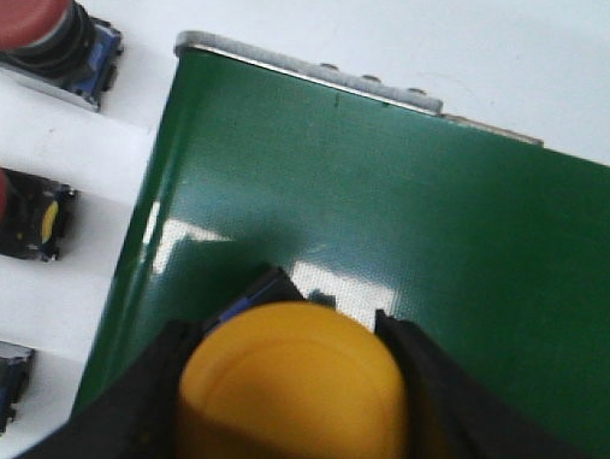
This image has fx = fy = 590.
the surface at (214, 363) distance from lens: 10 cm
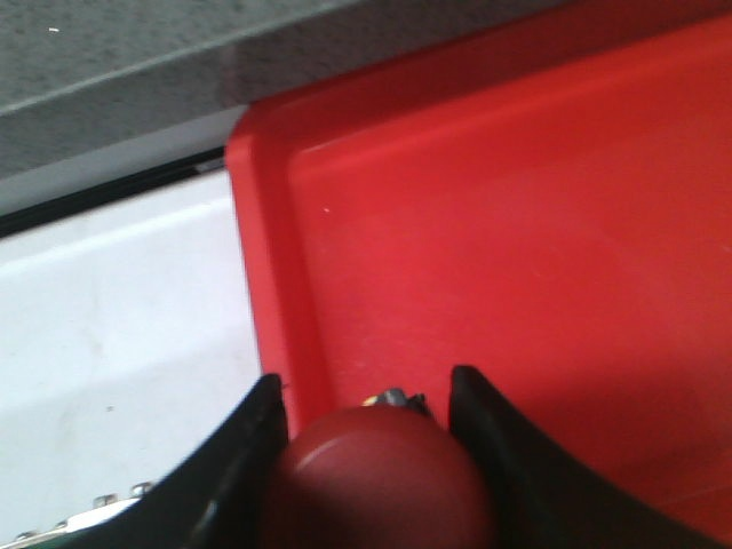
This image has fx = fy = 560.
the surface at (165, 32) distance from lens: 24 cm
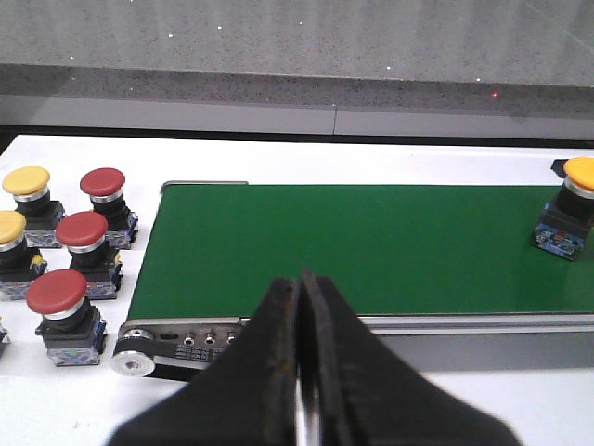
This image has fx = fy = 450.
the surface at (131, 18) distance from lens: 68 cm
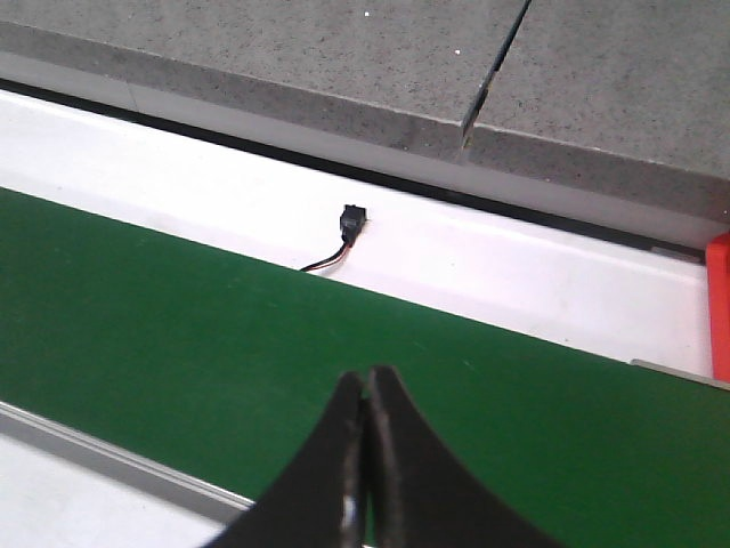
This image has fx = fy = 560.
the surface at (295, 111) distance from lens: 51 cm
